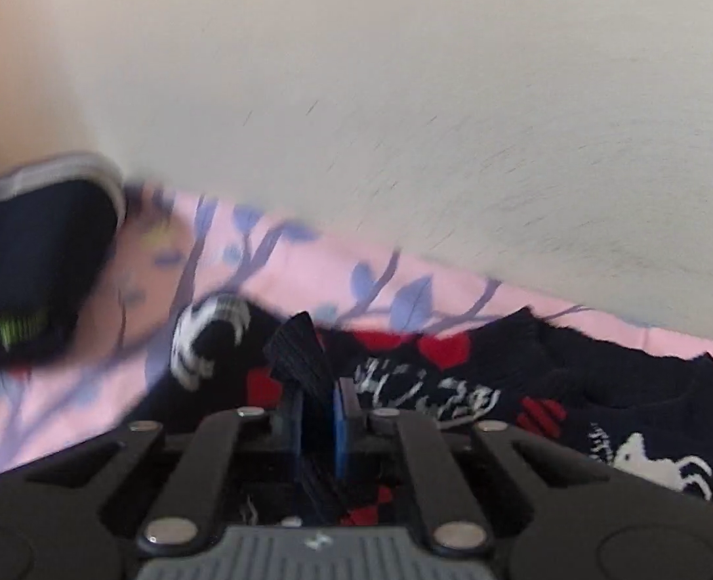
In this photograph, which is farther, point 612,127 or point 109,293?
point 109,293

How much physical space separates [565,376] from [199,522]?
212 mm

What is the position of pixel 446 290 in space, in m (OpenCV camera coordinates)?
(0.057, 0.000, 0.307)

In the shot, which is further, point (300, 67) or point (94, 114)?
point (94, 114)

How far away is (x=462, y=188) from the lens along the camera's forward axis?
327 mm

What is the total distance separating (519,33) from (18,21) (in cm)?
50.0

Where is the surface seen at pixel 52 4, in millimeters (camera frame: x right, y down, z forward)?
(-289, -279, 350)

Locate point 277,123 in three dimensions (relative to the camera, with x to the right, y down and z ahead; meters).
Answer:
(-0.058, -0.126, 0.355)

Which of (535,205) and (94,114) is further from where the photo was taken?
(94,114)

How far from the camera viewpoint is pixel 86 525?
0.05 metres

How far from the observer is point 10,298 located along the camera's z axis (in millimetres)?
276

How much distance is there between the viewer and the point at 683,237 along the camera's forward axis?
270 millimetres

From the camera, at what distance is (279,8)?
0.29 m

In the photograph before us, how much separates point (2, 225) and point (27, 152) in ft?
0.97

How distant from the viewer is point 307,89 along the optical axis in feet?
1.06

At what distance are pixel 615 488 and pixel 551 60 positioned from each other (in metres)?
0.25

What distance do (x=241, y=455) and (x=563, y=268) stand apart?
28.2 cm

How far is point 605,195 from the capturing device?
281mm

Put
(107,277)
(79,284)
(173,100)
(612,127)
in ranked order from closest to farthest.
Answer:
(612,127) < (79,284) < (107,277) < (173,100)

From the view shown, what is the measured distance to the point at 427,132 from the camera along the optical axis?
310 mm

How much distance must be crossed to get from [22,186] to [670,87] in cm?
47.9

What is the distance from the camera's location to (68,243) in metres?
0.28

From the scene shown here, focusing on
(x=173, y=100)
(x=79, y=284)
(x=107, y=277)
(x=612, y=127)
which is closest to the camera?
(x=612, y=127)
